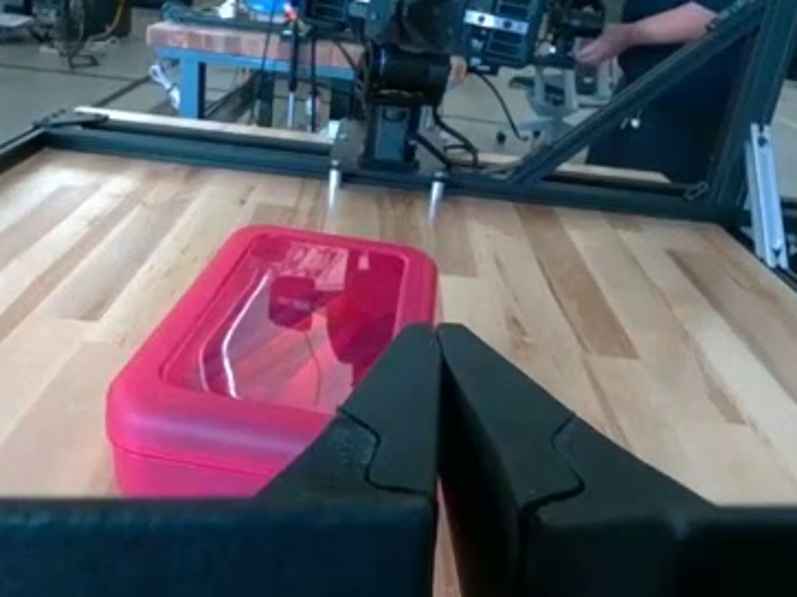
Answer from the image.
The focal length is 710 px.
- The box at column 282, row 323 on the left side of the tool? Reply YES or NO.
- YES.
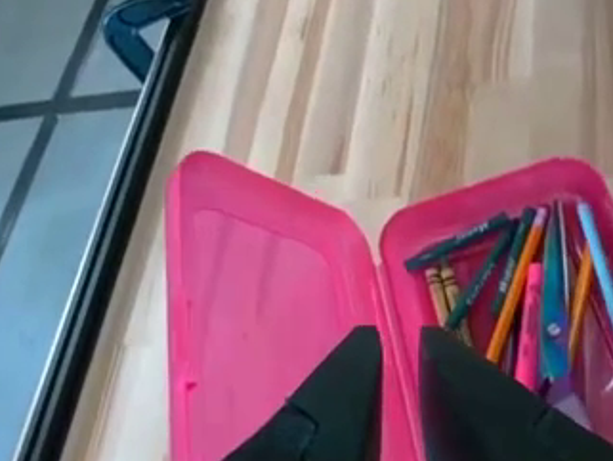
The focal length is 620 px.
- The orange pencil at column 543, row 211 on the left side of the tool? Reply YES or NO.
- NO.
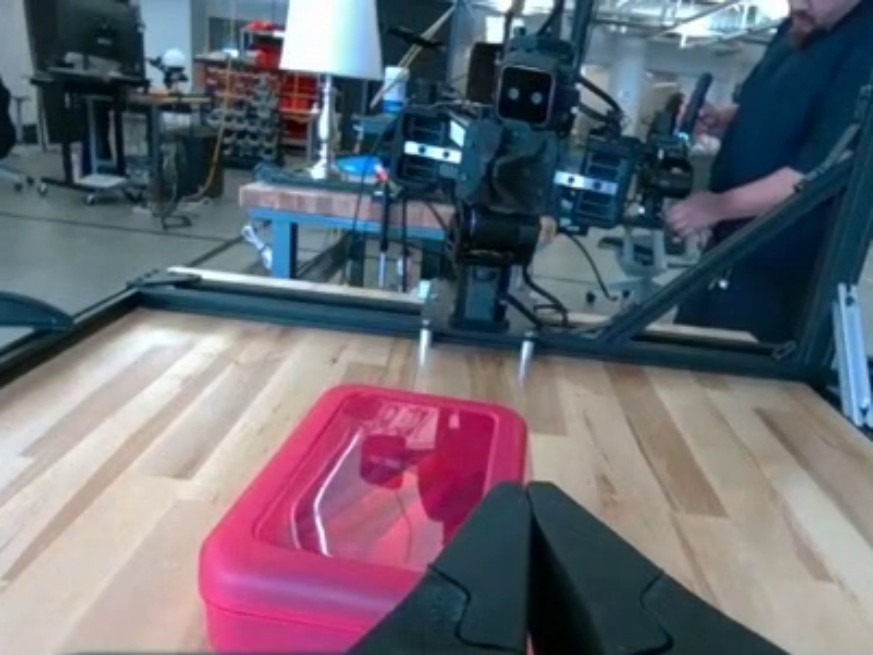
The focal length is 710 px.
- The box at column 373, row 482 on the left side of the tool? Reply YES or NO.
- YES.
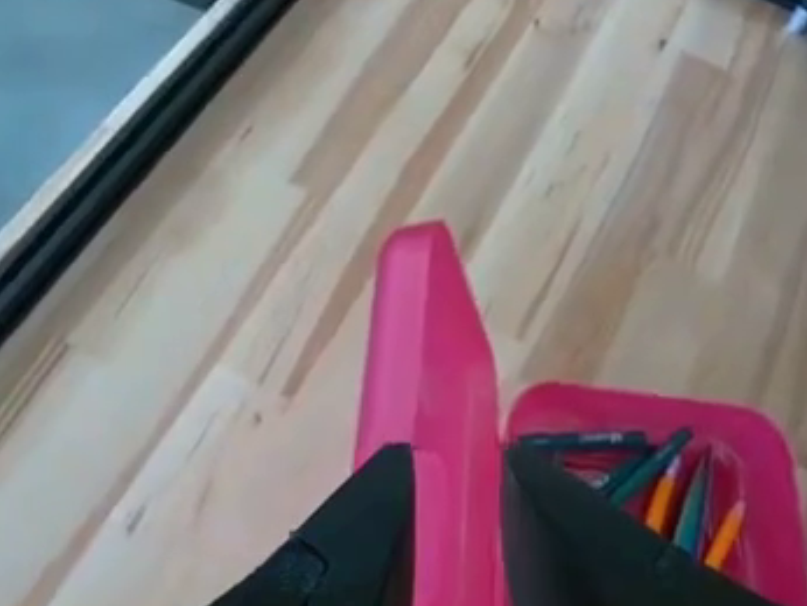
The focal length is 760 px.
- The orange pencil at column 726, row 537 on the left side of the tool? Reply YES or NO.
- NO.
